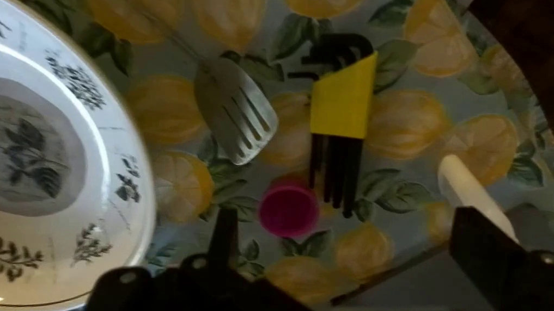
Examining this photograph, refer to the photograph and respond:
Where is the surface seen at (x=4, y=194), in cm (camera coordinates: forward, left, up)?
(40.7, 28.1, -4.1)

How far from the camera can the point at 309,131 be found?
37.6 cm

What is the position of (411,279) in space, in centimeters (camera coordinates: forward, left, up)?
(44.9, -15.2, -14.1)

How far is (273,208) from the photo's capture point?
1.279 ft

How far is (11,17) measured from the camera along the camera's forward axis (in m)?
0.294

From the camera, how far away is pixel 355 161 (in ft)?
1.228

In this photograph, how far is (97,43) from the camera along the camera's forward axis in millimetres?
346

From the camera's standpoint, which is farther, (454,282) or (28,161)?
(454,282)

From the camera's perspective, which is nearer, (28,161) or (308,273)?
(28,161)

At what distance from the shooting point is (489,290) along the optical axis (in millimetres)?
132

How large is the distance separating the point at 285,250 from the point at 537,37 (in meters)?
0.491

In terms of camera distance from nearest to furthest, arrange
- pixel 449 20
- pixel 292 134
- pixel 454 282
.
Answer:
pixel 449 20 → pixel 292 134 → pixel 454 282

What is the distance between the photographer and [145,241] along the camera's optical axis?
345 mm

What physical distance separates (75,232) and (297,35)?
11.75 inches

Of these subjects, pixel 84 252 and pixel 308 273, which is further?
pixel 308 273

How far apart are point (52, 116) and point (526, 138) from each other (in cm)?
43.8

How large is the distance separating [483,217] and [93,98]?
12.06 inches

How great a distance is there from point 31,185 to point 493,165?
0.459m

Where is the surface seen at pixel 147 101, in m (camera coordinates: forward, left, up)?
(0.367, 0.118, 0.049)

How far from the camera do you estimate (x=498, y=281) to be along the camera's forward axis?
128 mm

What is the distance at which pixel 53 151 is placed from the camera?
38.6 cm

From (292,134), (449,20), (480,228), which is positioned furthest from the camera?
(292,134)

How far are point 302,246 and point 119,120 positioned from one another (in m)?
0.236
